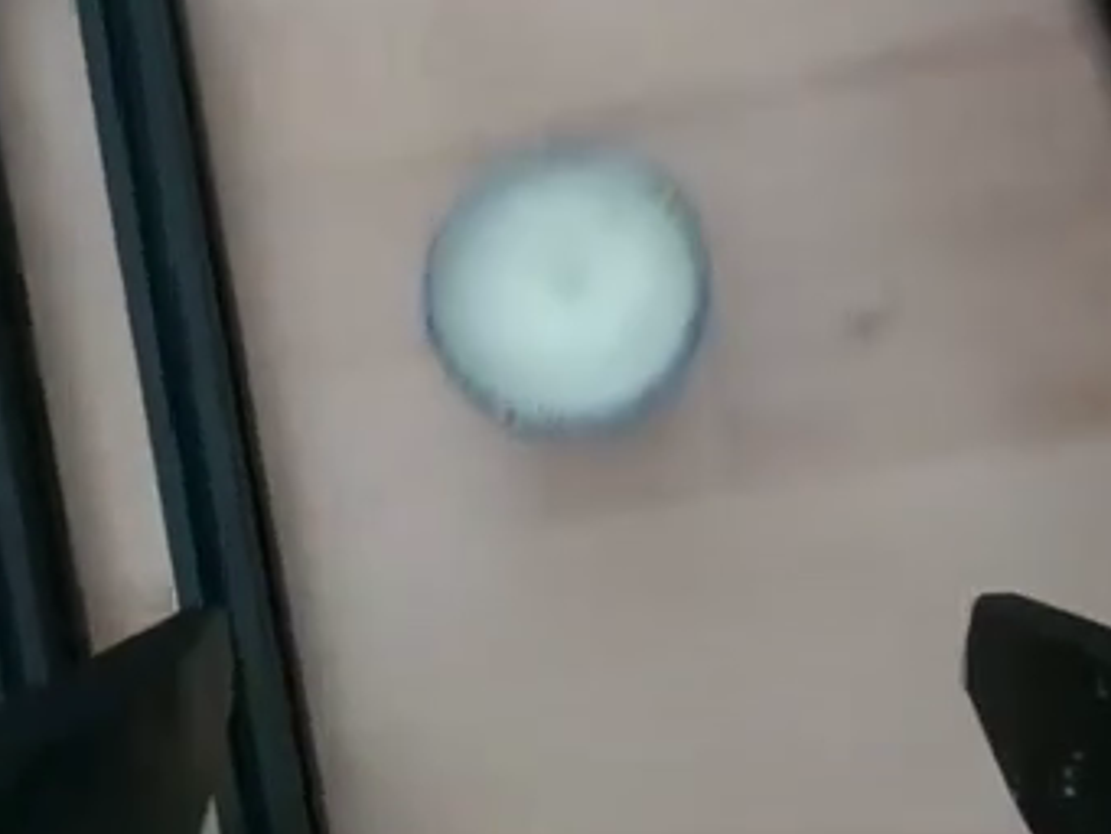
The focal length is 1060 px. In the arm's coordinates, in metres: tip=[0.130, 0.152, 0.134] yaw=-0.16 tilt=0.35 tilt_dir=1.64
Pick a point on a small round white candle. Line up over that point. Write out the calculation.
Small round white candle: at (568, 268)
Where the gripper would land: (588, 526)
Error right in the image ≈ -0.004 m
Error up in the image ≈ 0.057 m
Image right, in the arm's axes = (cos(yaw), sin(yaw)) = (cos(-0.16), sin(-0.16)) = (0.987, -0.159)
Image up, in the arm's axes = (-sin(yaw), cos(yaw)) = (0.159, 0.987)
Move = error right * image right + error up * image up = -0.004 * (0.987, -0.159) + 0.057 * (0.159, 0.987) = (0.005, 0.057) m
New position = tip + move = (0.130, 0.152) + (0.005, 0.057) = (0.135, 0.209) m
Length of the move = sqrt(0.005^2 + 0.057^2) = 0.057 m
Lined up before moving (within 0.02 m)? 0.057 >= 0.02, so no
